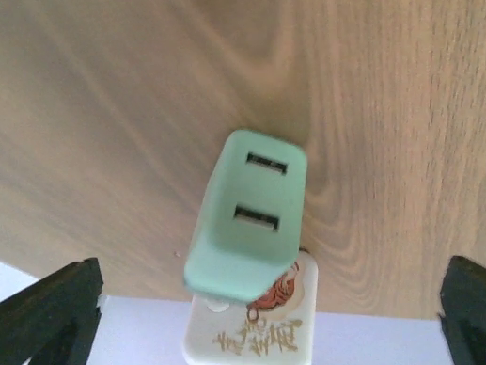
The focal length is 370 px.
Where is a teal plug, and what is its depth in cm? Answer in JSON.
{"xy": [246, 233], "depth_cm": 9.4}
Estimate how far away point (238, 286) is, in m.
0.11
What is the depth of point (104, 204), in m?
0.18
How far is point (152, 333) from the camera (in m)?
0.35
